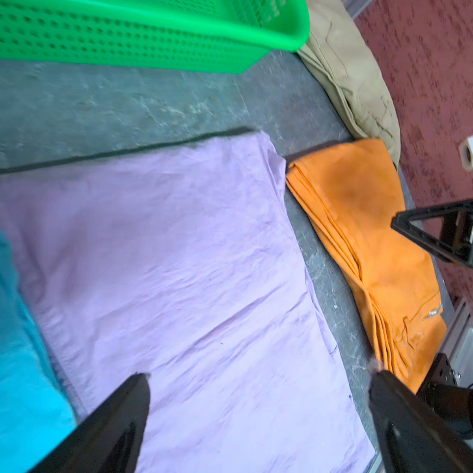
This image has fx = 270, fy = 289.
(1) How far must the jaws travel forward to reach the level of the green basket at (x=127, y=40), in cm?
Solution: 20.3 centimeters forward.
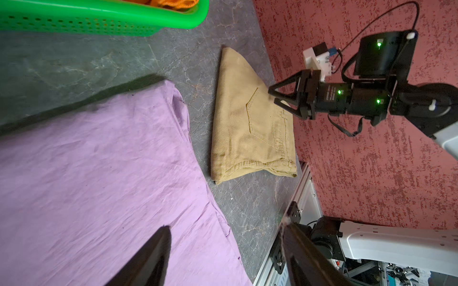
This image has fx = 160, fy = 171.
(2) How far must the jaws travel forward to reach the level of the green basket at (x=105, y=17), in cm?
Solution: 10.3 centimeters forward.
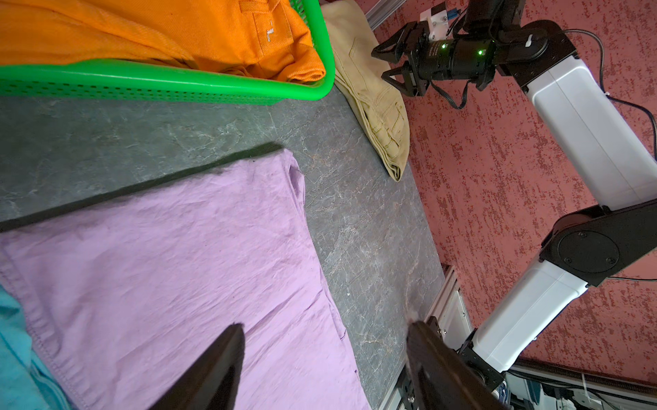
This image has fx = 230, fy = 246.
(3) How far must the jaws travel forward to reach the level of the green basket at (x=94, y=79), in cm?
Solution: 9.8 centimeters forward.
